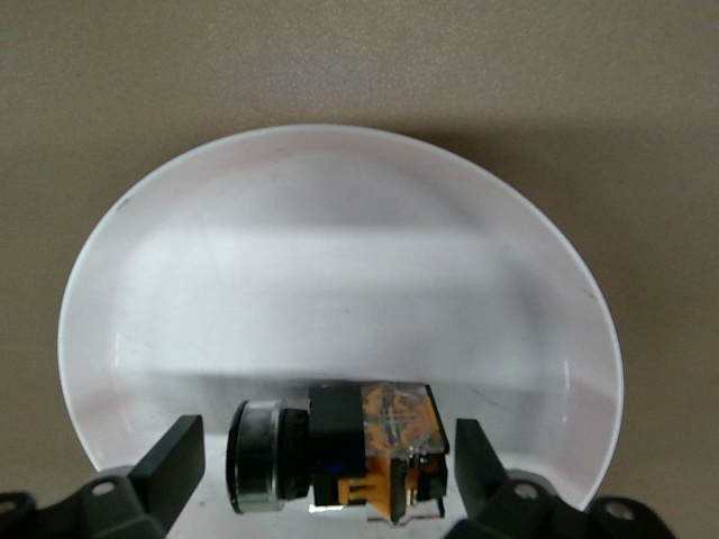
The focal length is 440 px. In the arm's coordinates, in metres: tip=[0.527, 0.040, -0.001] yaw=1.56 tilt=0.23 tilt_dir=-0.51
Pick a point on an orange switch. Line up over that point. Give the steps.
Orange switch: pixel (360, 456)
Where the gripper would land: (333, 429)
Gap right in the picture: about 0.013 m
Gap up in the picture: about 0.015 m, after correcting for the viewing angle (in raw pixels, the point is below the landing spot)
Picture right, in the arm's axes = (cos(yaw), sin(yaw)) = (cos(1.56), sin(1.56)) = (0.011, 1.000)
Picture up, in the arm's axes = (-sin(yaw), cos(yaw)) = (-1.000, 0.011)
Move = gap right * picture right + gap up * picture up = 0.013 * (0.011, 1.000) + 0.015 * (-1.000, 0.011) = (-0.015, 0.013) m
Goal = tip + move = (0.527, 0.040) + (-0.015, 0.013) = (0.512, 0.053) m
Distance to move = sqrt((-0.015)^2 + 0.013^2) = 0.01985 m
Lined up to begin with (within 0.02 m)? 0.01985 < 0.02, so yes
